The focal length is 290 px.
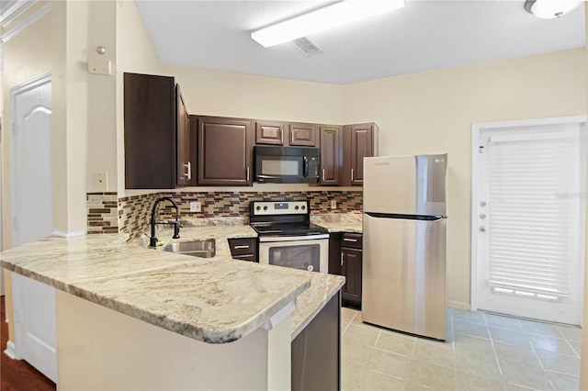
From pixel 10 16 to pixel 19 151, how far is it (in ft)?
3.24

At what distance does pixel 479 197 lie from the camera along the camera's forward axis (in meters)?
3.19

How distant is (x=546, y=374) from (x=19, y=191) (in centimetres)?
421

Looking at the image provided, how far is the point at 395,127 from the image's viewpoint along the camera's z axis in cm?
354

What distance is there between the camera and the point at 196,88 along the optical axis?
334 centimetres

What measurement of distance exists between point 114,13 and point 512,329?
4087mm

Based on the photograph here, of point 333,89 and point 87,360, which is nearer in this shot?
point 87,360

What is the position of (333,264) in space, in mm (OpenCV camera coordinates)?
(446, 775, 3264)

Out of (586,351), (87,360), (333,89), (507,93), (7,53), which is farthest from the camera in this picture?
(333,89)

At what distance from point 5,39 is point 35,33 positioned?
449mm

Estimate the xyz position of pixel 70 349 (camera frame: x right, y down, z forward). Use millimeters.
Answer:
(-814, 560, 1063)

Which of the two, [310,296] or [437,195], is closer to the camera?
[310,296]

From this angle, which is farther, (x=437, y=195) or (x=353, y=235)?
(x=353, y=235)

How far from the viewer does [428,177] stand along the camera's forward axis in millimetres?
2607

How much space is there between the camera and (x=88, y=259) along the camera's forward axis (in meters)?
0.99

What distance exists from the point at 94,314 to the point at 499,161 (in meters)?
3.65

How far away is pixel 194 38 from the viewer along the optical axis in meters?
2.66

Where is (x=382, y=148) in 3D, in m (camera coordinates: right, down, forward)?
(1.09, -0.58, 3.60)

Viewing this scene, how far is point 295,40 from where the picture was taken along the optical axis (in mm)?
2670

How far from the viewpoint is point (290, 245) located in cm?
305

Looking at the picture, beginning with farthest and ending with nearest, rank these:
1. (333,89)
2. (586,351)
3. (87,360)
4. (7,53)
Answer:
(333,89) → (7,53) → (586,351) → (87,360)

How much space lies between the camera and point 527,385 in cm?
203

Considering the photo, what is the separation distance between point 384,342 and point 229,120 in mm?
2664
